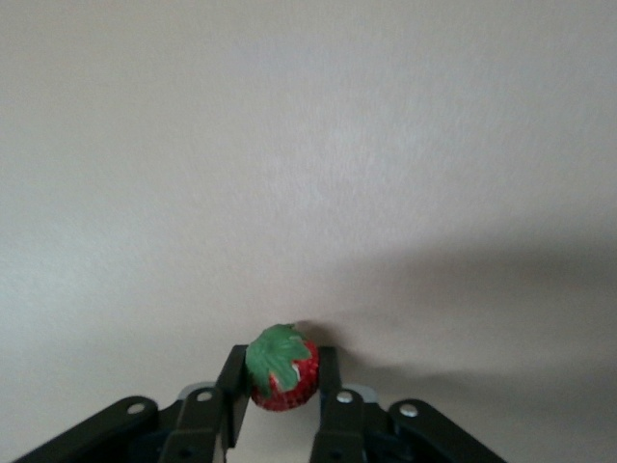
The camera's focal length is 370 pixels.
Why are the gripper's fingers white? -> They aren't white; they're black.
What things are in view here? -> A red strawberry with a green leafy top, two black gripper fingers and a plain pale surface are in view.
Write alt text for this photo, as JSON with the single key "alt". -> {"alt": "A strawberry with a green top held between two black gripper fingers against a plain pale surface"}
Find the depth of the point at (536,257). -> 13.3 centimetres
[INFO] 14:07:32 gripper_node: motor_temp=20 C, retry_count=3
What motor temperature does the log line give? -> 20 C
